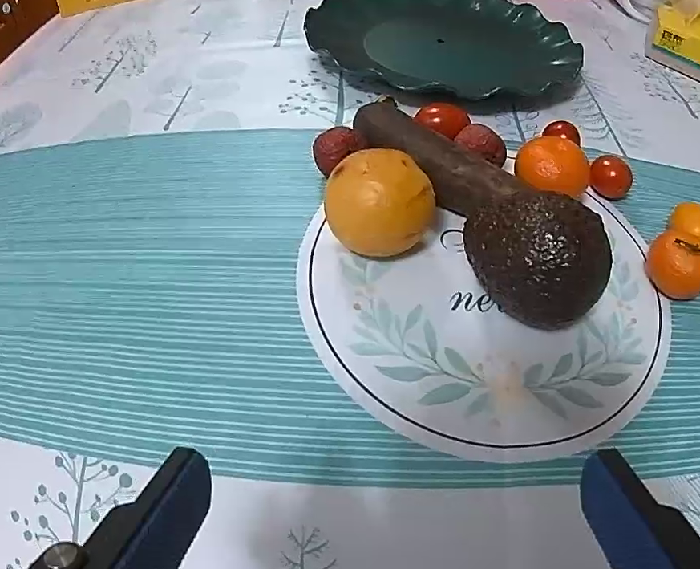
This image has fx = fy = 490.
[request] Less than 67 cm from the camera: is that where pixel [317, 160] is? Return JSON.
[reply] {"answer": true}
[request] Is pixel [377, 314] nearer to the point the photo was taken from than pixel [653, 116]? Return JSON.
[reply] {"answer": true}
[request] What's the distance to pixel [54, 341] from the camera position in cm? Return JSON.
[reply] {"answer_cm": 22.7}
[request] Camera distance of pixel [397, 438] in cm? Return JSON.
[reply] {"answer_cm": 19.6}
